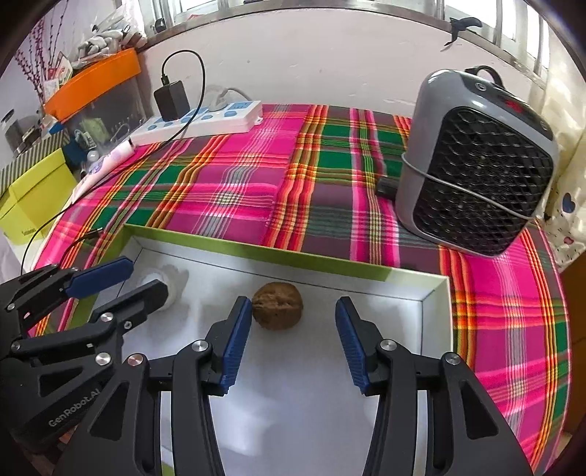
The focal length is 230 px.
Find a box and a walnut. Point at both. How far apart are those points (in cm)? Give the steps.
Box: at (436, 311), depth ≈ 11.0 cm
Walnut: at (278, 305), depth ≈ 12.0 cm
Gap across the image ≈ 9.3 cm
Depth gap = 12.0 - 11.0 = 1.0 cm
Total distance = √(gap across the image² + depth gap²) = √(9.3² + 1.0²) = 9.4 cm
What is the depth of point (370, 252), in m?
0.161
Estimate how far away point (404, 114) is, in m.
0.358
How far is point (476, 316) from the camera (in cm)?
12.0
